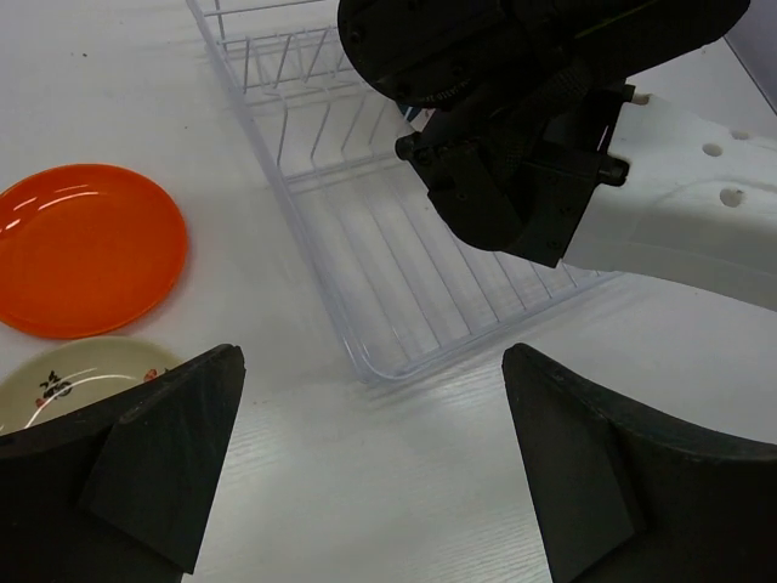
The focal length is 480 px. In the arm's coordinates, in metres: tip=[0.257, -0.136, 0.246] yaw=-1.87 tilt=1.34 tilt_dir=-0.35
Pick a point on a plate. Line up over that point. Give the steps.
Plate: at (92, 236)
Going straight down, the gripper lands at: (322, 450)
Error right in the picture ≈ -0.193 m
Error up in the picture ≈ 0.159 m
Picture right, in the arm's axes = (cos(yaw), sin(yaw)) = (cos(-1.87), sin(-1.87)) = (-0.295, -0.956)
Picture up, in the arm's axes = (-sin(yaw), cos(yaw)) = (0.956, -0.295)
Move = error right · picture right + error up · picture up = -0.193 · (-0.295, -0.956) + 0.159 · (0.956, -0.295) = (0.209, 0.138) m
New position = tip + move = (0.257, -0.136) + (0.209, 0.138) = (0.466, 0.002) m
Length of the move = √(0.209² + 0.138²) = 0.250 m
Already lined up (within 0.02 m)? 0.250 ≥ 0.02, so no
